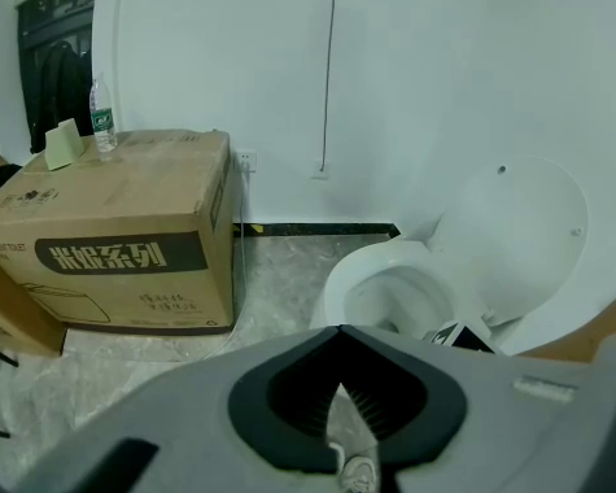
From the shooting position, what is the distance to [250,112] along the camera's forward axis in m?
0.629

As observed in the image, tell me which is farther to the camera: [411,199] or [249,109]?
[411,199]

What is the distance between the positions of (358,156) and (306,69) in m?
0.437

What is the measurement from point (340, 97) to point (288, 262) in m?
0.770

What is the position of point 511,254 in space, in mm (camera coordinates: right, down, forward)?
(504, 30, 340)

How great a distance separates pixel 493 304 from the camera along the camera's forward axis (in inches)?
14.44

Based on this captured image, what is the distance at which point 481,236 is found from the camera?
0.412 meters

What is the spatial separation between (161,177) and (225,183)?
0.204 m

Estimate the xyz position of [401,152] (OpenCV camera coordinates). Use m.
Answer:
(0.463, -0.474, 0.848)

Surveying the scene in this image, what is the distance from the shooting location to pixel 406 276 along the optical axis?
52.8 cm

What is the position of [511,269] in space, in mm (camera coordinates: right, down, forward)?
(502, 66, 338)

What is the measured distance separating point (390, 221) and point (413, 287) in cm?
77.4

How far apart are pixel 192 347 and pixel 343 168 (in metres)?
0.967

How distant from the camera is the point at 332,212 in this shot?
1072mm

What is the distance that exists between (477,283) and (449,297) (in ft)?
0.327

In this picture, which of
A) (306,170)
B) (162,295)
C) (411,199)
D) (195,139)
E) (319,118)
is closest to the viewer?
(162,295)

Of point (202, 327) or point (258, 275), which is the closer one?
point (202, 327)

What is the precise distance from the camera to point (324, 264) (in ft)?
3.325

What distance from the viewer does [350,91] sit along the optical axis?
613 mm

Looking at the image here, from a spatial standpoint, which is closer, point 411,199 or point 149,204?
point 149,204

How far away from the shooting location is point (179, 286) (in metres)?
0.428

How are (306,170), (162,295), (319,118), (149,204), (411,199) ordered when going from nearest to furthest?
(149,204)
(162,295)
(319,118)
(306,170)
(411,199)

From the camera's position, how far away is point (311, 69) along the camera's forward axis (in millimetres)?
540
